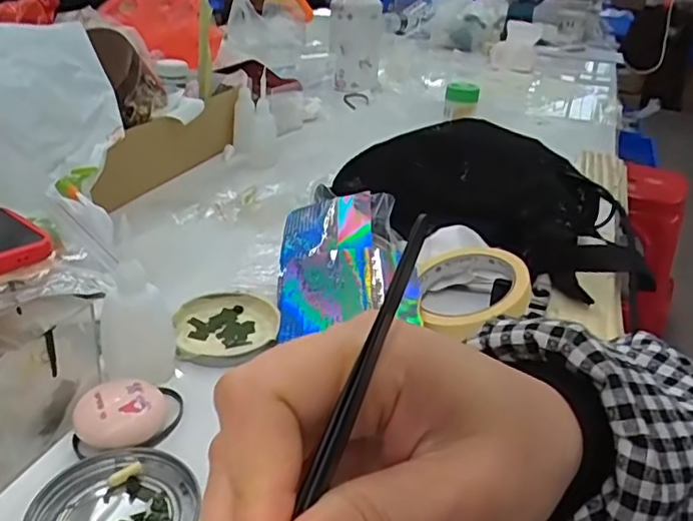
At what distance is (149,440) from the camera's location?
13.28 inches

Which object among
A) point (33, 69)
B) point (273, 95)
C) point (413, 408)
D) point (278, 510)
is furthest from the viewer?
point (273, 95)

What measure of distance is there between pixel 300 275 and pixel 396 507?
325mm

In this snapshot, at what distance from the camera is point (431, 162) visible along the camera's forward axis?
660mm

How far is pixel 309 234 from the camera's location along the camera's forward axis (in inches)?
19.69

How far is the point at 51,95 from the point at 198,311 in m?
0.204

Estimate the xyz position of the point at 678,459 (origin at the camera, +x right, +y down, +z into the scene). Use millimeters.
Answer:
(110, 66, 199)

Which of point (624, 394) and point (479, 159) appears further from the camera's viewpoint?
point (479, 159)

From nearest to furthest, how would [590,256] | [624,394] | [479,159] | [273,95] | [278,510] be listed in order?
1. [278,510]
2. [624,394]
3. [590,256]
4. [479,159]
5. [273,95]

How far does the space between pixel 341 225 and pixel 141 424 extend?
0.734 ft

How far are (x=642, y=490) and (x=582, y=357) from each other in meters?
0.044

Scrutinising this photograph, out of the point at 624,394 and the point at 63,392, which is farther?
the point at 63,392

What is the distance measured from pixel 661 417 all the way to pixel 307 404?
0.457 ft

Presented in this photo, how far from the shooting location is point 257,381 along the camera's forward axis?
0.130m

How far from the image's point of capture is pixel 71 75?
49.2 cm

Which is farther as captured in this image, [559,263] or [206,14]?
[206,14]

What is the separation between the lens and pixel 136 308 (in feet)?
1.201

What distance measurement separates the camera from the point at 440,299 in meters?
0.507

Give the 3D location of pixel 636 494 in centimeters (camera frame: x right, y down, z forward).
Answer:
(8.9, 7.2, 18.4)

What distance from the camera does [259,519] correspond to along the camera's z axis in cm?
12.4

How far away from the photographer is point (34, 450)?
326mm

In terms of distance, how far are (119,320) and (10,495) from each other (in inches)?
4.32

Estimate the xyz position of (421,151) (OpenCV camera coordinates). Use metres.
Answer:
(0.082, -0.119, 0.655)
